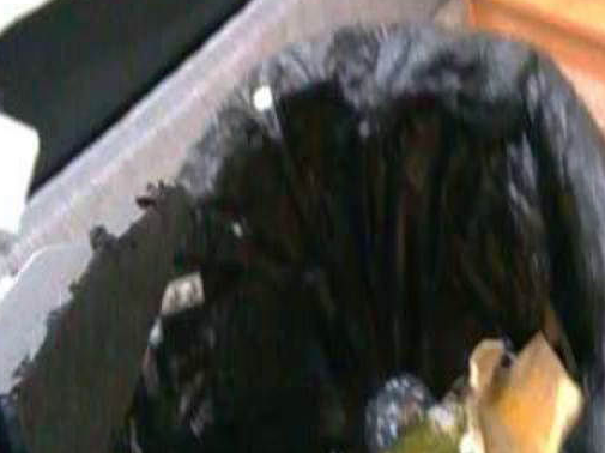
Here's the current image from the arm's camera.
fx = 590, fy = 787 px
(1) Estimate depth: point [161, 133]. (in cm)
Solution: ~67.4 centimetres.
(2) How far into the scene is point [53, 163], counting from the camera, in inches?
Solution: ~26.0 inches.
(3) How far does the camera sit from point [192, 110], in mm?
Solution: ~685 millimetres.
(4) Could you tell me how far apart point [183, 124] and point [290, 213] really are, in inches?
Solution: ~14.0 inches.
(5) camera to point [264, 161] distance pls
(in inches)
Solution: ~13.5 inches.
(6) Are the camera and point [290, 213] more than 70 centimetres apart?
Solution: No.
